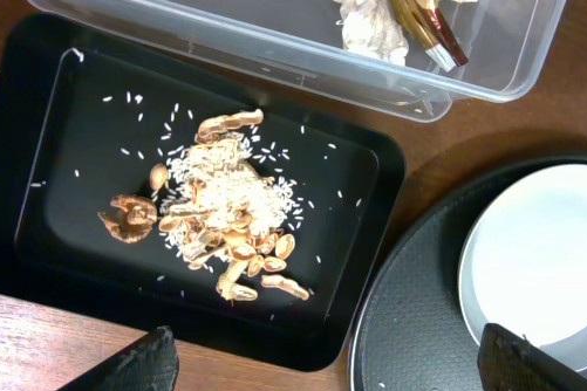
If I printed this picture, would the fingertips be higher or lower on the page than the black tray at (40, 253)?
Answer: lower
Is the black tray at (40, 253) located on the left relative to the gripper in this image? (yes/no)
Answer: yes
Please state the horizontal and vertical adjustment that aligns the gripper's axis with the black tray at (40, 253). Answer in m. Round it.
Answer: left 0.22, down 0.08
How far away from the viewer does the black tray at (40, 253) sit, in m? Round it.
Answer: 0.29
